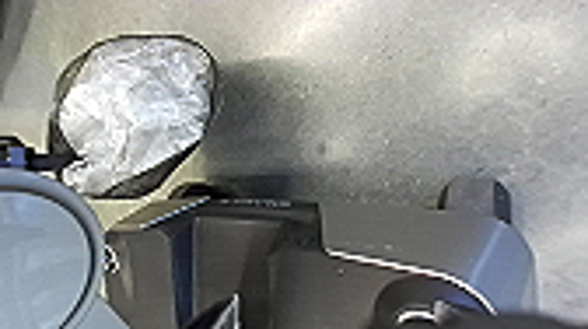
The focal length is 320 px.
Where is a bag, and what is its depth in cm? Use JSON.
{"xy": [134, 110], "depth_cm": 42.6}
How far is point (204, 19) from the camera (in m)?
0.699
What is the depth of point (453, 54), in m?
0.456
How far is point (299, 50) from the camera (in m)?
0.589
